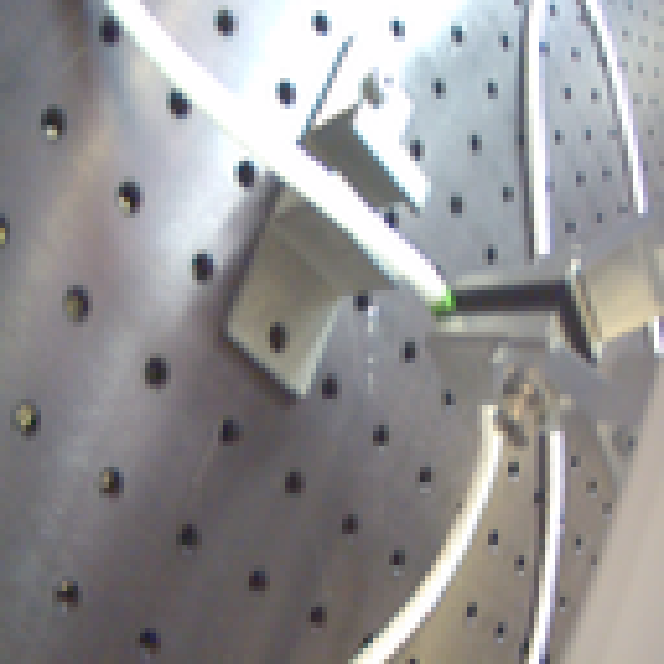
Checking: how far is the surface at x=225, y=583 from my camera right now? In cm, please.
14.1 centimeters
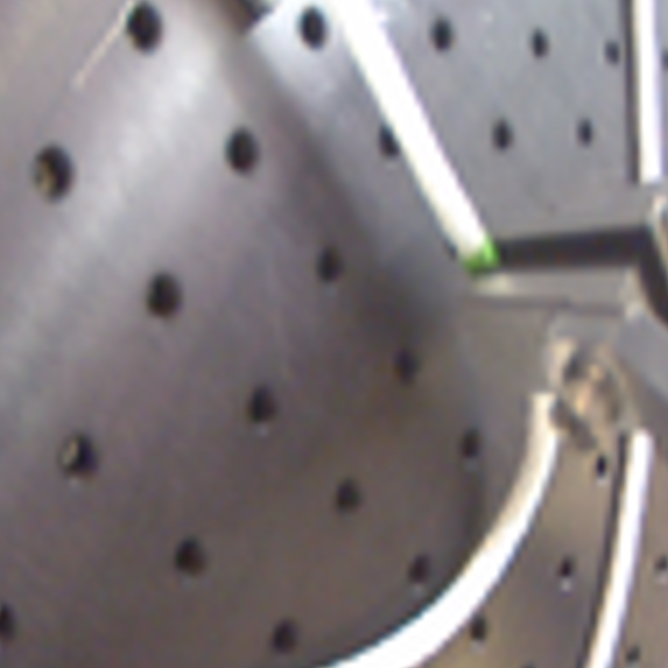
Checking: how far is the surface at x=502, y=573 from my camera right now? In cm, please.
17.0 centimeters
